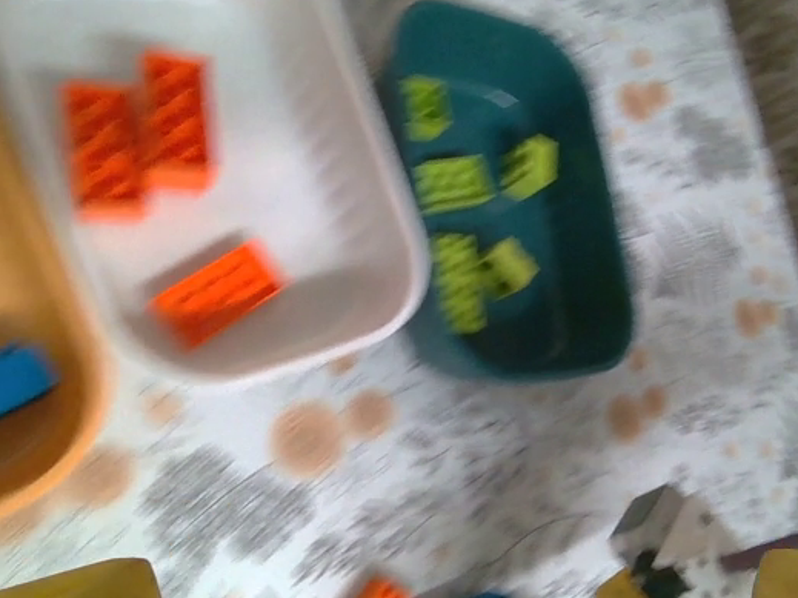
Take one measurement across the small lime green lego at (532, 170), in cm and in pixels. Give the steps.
Real size ≈ 3.6 cm
Opposite edges: (515, 147), (545, 187)
Apparent size = sqrt((545 - 515)^2 + (187 - 147)^2) = 50 px
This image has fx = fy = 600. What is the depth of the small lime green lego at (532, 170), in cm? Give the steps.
Distance = focal length * real size / apparent size = 600 * 3.6 / 50 = 43.2 cm
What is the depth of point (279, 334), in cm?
34.2
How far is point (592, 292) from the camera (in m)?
0.434
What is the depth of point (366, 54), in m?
0.413
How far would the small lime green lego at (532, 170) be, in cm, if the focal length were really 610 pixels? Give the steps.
Distance = focal length * real size / apparent size = 610 * 3.6 / 50 = 43.9 cm
